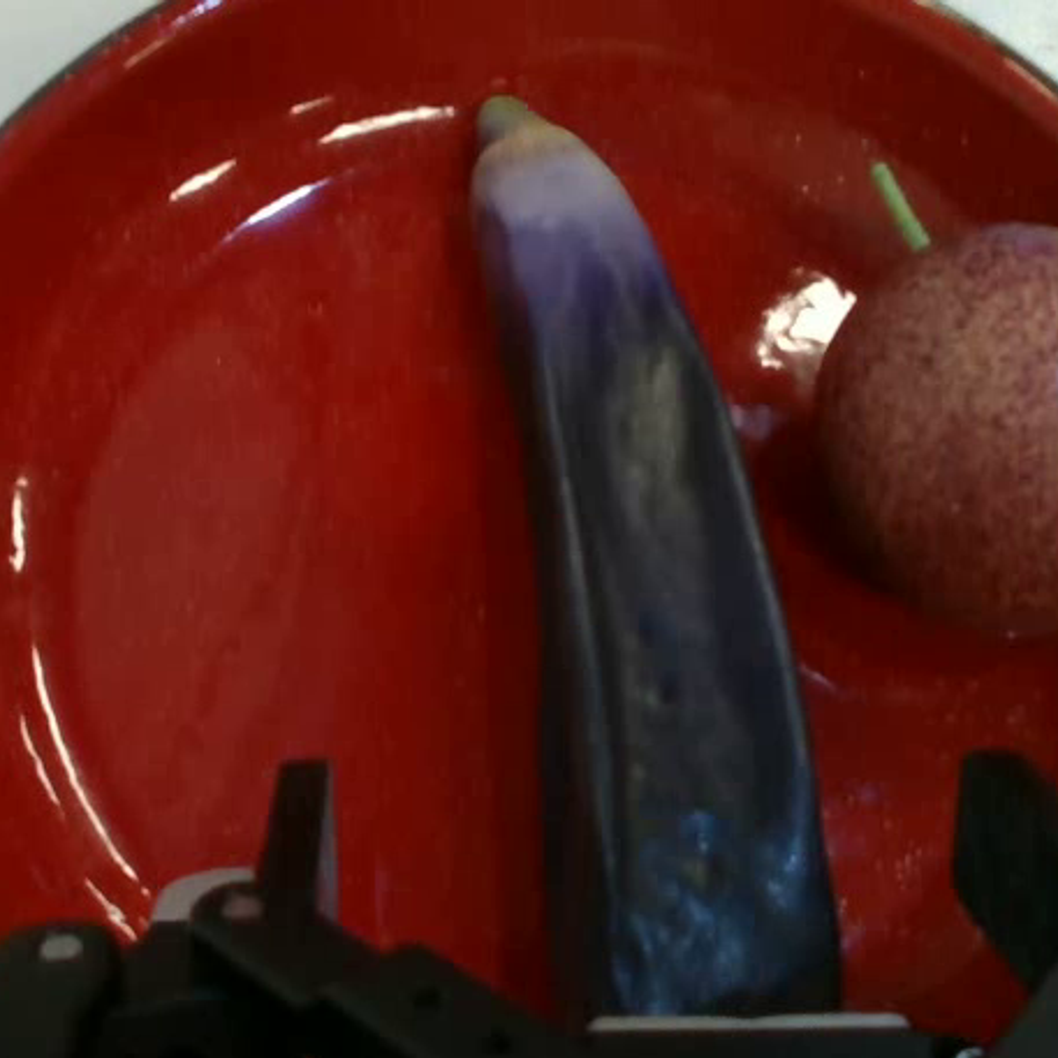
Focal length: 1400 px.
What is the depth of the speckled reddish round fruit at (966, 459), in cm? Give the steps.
True size ~ 6.1 cm
Edges: (966, 234), (966, 619)
Size in pixels = 619 - 234 = 385 px
Depth = focal length * true size / size in pixels = 1400 * 6.1 / 385 = 22.2 cm
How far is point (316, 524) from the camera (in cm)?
26.6
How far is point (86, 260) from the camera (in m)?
0.274
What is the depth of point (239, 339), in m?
0.278
